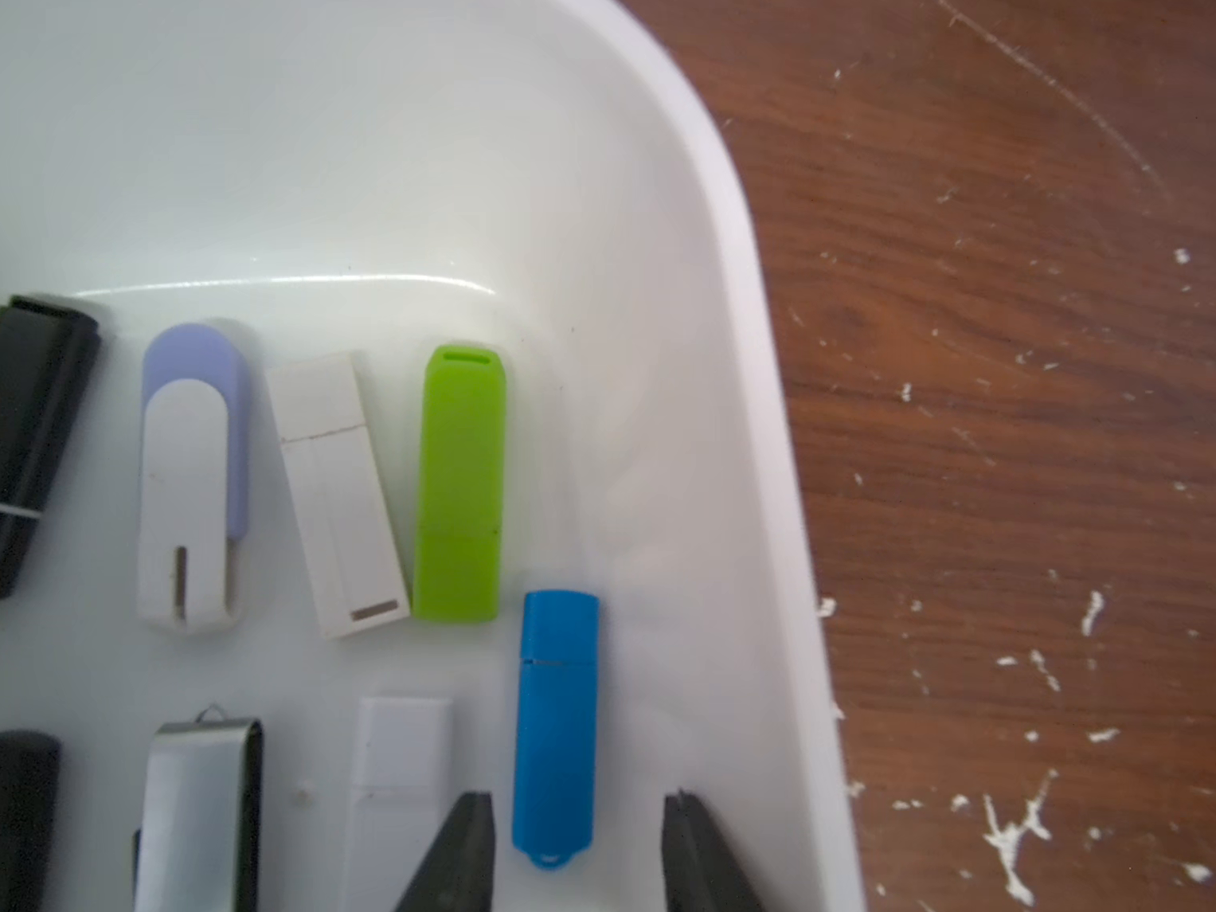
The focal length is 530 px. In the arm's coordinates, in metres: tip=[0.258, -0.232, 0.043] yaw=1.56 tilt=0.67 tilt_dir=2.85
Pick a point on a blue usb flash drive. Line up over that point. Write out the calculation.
Blue usb flash drive: at (557, 681)
Going straight down, the gripper lands at: (563, 762)
Gap right in the picture ≈ -0.001 m
Gap up in the picture ≈ 0.015 m
Picture right, in the arm's axes = (cos(yaw), sin(yaw)) = (cos(1.56), sin(1.56)) = (0.011, 1.000)
Picture up, in the arm's axes = (-sin(yaw), cos(yaw)) = (-1.000, 0.011)
Move = gap right · picture right + gap up · picture up = -0.001 · (0.011, 1.000) + 0.015 · (-1.000, 0.011) = (-0.015, -0.001) m
New position = tip + move = (0.258, -0.232) + (-0.015, -0.001) = (0.243, -0.233) m
Length of the move = √((-0.015)² + (-0.001)²) = 0.015 m
Lined up to begin with (within 0.02 m)? 0.015 < 0.02, so yes
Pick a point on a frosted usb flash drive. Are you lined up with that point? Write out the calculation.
Frosted usb flash drive: at (196, 395)
Going straight down, the gripper lands at: (563, 762)
Gap right in the picture ≈ -0.078 m
Gap up in the picture ≈ 0.071 m
Picture right, in the arm's axes = (cos(yaw), sin(yaw)) = (cos(1.56), sin(1.56)) = (0.011, 1.000)
Picture up, in the arm's axes = (-sin(yaw), cos(yaw)) = (-1.000, 0.011)
Move = gap right · picture right + gap up · picture up = -0.078 · (0.011, 1.000) + 0.071 · (-1.000, 0.011) = (-0.072, -0.077) m
New position = tip + move = (0.258, -0.232) + (-0.072, -0.077) = (0.186, -0.309) m
Length of the move = √((-0.072)² + (-0.077)²) = 0.105 m
Lined up (within 0.02 m)? 0.105 ≥ 0.02, so no
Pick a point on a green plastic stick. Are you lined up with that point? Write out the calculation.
Green plastic stick: at (456, 585)
Going straight down, the gripper lands at: (563, 762)
Gap right in the picture ≈ -0.023 m
Gap up in the picture ≈ 0.034 m
Picture right, in the arm's axes = (cos(yaw), sin(yaw)) = (cos(1.56), sin(1.56)) = (0.011, 1.000)
Picture up, in the arm's axes = (-sin(yaw), cos(yaw)) = (-1.000, 0.011)
Move = gap right · picture right + gap up · picture up = -0.023 · (0.011, 1.000) + 0.034 · (-1.000, 0.011) = (-0.034, -0.023) m
New position = tip + move = (0.258, -0.232) + (-0.034, -0.023) = (0.224, -0.255) m
Length of the move = √((-0.034)² + (-0.023)²) = 0.041 m
Lined up (within 0.02 m)? 0.041 ≥ 0.02, so no
